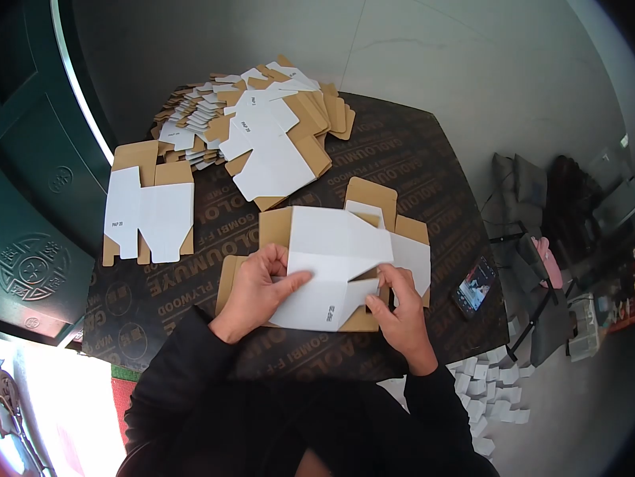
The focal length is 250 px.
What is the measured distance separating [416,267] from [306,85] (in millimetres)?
507

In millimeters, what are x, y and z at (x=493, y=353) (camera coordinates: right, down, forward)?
(1103, 709, 1098)

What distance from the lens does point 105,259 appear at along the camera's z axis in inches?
12.74

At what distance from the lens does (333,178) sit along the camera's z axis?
51.1 centimetres

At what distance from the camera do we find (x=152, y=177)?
0.380 metres

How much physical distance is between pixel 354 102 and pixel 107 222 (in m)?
0.735

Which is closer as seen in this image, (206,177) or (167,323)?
(167,323)

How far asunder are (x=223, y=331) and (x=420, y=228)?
425 millimetres

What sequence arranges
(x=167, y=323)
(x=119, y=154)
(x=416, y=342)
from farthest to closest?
(x=119, y=154) → (x=167, y=323) → (x=416, y=342)

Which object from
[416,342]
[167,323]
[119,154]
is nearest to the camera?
[416,342]

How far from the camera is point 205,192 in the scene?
1.440 feet

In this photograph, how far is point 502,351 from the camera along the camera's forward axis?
3.540 feet

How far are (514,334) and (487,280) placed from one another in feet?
4.611

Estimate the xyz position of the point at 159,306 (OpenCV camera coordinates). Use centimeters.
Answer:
(-25.9, 11.1, 32.8)

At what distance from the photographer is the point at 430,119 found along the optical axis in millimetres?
723

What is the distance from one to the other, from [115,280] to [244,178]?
309 mm

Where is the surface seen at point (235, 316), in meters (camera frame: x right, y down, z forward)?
(-0.095, 0.090, 0.262)

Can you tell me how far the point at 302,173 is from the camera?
0.467 m

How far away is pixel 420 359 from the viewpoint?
0.286 metres

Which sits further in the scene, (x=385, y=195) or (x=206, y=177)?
(x=385, y=195)

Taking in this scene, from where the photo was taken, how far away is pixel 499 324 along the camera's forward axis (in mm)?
433

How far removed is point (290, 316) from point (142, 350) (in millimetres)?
258

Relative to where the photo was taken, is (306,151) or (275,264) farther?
(306,151)
